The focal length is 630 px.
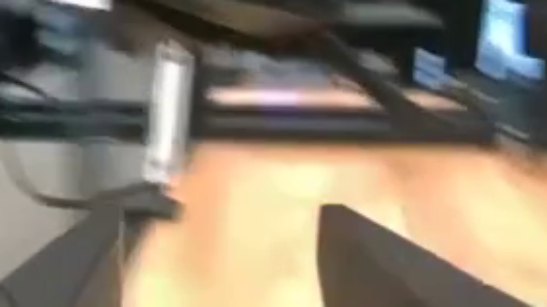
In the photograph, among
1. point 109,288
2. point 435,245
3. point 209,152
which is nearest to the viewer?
point 109,288

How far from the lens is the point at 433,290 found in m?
0.079

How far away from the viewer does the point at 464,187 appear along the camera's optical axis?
56.8 cm

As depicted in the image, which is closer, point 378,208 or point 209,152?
point 378,208

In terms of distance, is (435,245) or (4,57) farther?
(4,57)

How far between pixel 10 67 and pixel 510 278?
529 millimetres

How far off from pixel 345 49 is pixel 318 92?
0.431 ft

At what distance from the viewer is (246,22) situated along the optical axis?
16.8 centimetres

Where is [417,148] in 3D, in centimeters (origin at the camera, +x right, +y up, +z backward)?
(13.7, 0.6, -65.0)

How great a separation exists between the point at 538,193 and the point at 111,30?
48.2 centimetres

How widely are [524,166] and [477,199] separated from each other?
90mm

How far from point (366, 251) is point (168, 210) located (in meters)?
0.429

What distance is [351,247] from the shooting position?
9.4 centimetres

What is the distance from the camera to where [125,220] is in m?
0.504

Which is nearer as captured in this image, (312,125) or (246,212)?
(246,212)

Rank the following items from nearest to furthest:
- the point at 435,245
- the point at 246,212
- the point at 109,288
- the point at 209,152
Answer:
the point at 109,288
the point at 435,245
the point at 246,212
the point at 209,152

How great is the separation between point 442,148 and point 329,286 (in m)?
0.568

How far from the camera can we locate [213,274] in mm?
438

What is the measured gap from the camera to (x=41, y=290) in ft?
0.227

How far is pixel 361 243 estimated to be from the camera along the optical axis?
92 millimetres

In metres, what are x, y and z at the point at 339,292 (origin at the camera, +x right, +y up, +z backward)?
(0.009, -0.021, -0.099)

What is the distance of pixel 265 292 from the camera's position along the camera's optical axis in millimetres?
421

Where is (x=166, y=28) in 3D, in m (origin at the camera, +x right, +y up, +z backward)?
(-0.029, 0.034, -0.168)
